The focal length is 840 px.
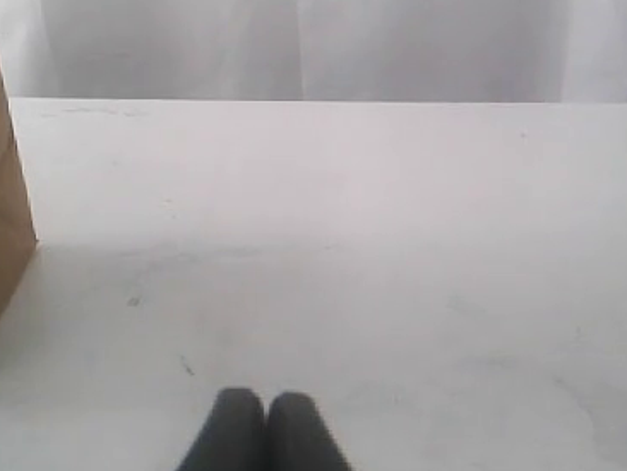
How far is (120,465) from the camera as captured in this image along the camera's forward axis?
1.187ft

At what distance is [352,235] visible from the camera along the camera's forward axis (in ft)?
1.738

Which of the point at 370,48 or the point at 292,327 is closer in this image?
the point at 292,327

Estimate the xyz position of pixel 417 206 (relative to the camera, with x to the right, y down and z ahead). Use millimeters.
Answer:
(68, -19, 561)

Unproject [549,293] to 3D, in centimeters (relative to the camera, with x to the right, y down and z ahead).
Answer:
(12.7, 3.2, 46.8)

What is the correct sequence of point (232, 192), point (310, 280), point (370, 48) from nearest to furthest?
point (310, 280) < point (232, 192) < point (370, 48)

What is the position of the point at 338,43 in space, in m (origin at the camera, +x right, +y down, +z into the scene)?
(0.022, -0.172, 0.759)

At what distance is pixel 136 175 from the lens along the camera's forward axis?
24.15 inches

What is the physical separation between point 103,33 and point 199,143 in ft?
0.617

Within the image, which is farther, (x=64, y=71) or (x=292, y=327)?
(x=64, y=71)

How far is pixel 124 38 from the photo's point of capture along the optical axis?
77.2cm

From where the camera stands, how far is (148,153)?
2.132ft

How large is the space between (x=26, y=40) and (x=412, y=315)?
1.678 feet

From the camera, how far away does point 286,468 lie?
0.094 m

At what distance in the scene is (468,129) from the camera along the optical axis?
26.42 inches

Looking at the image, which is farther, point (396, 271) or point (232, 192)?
point (232, 192)

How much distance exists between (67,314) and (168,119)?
0.952ft

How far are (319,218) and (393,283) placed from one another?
3.48 inches

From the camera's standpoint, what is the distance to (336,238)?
1.725 ft

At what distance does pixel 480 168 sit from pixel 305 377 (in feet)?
0.856

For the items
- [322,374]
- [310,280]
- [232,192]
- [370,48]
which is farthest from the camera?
[370,48]

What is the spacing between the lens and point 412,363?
16.40 inches
